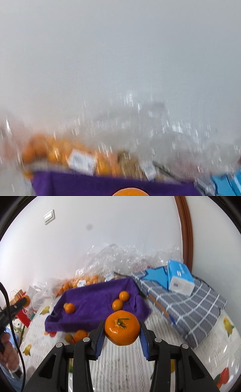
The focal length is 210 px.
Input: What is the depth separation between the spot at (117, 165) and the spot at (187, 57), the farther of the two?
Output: 4.2 in
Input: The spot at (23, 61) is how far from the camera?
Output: 17.6 in
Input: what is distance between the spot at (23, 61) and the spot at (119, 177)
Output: 13.5 in
